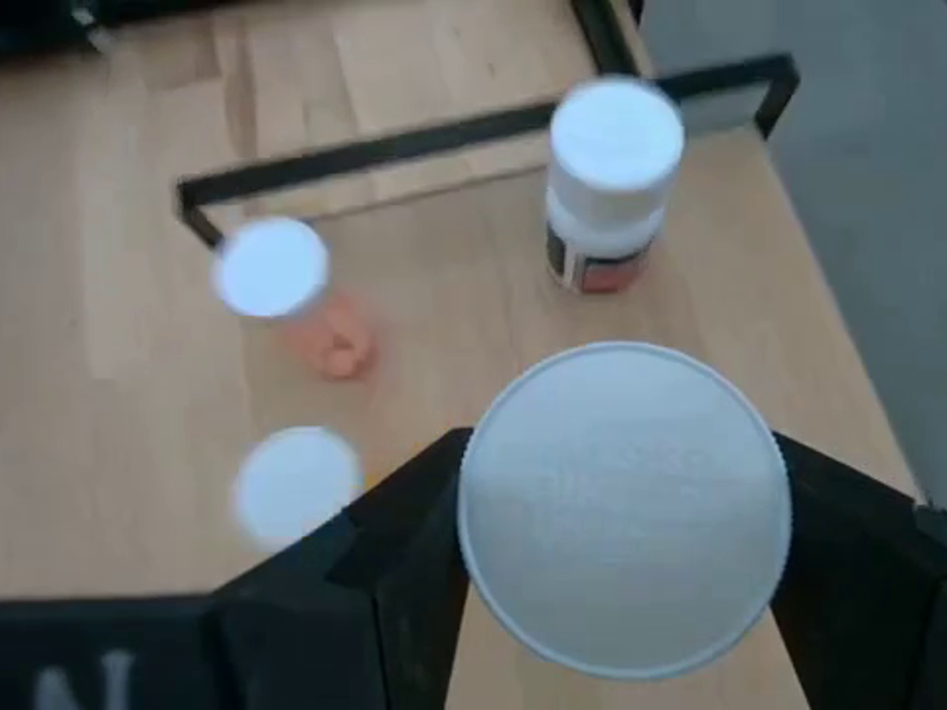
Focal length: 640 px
Query: 5 cm wide hole, the small pink bottle located at (271, 269) pass or not
Yes or no?
Result: Yes.
Query: Tell me the distance between the camera and the round white cap located at (298, 484). [cm]
Result: 13.8
